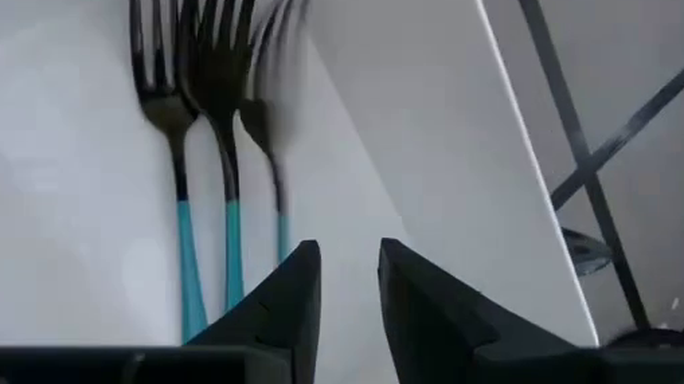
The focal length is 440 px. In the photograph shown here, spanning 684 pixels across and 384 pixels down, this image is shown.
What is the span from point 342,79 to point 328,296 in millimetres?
91

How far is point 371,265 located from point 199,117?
98mm

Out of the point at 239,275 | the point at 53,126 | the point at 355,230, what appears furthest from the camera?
the point at 355,230

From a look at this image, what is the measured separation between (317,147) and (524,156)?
0.08 meters

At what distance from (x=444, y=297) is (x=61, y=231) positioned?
0.420 ft

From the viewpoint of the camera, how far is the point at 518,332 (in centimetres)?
6.4

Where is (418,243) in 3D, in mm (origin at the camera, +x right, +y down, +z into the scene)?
(33, 22, 192)

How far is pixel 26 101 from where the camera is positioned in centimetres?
12.7

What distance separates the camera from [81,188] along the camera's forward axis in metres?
0.14

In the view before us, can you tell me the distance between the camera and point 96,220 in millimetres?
143

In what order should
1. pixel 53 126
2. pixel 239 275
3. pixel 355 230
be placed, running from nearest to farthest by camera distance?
1. pixel 53 126
2. pixel 239 275
3. pixel 355 230

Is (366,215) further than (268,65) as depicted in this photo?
Yes

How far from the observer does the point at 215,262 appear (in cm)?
15.8

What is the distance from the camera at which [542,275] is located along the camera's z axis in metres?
0.14

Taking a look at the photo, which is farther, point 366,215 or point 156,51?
point 366,215

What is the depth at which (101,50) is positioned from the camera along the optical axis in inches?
5.18

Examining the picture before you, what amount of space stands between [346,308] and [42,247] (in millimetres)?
120

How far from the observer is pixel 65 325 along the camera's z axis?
0.481 feet

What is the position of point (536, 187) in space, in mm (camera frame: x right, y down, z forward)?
(53, -1, 122)

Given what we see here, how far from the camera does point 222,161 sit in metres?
0.15

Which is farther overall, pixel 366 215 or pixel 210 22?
pixel 366 215

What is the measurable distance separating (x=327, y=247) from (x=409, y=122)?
0.221ft

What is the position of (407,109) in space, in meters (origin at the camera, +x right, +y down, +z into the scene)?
(0.021, -0.026, 0.139)
